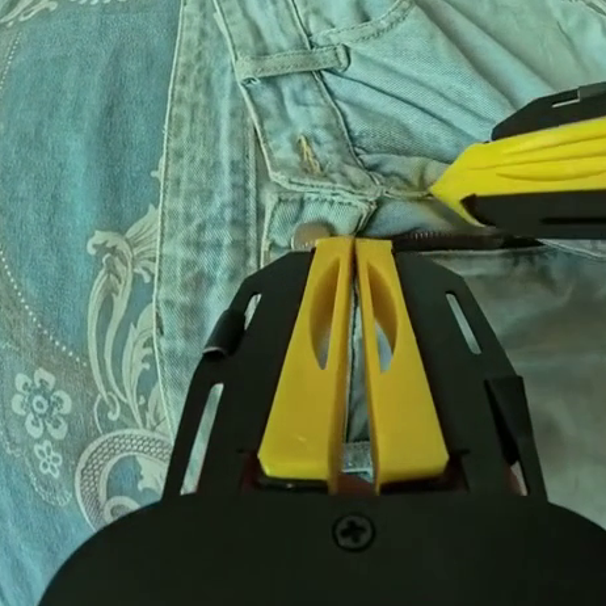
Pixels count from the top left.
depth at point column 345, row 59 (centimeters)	19.2
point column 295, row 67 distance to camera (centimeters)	19.5
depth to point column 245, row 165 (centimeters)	19.5
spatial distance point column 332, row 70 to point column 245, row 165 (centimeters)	8.1
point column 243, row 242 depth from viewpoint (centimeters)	18.8
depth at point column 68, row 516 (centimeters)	16.7
